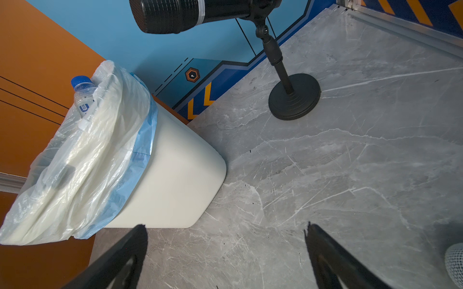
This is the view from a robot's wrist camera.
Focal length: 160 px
Input: Passing an item from the spot of the blue cap located at [79, 79] to the spot of the black microphone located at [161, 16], which image direction does it move: right or left?
Output: Right
Input: To keep the black microphone from colliding with the blue cap located at [79, 79], which sideways direction in the image should it not be moved, right or left?
Output: Left
Input: If a depth cutoff kept only the closer of the black microphone and the blue cap located at [79, 79], would the black microphone be cut out?
Output: No
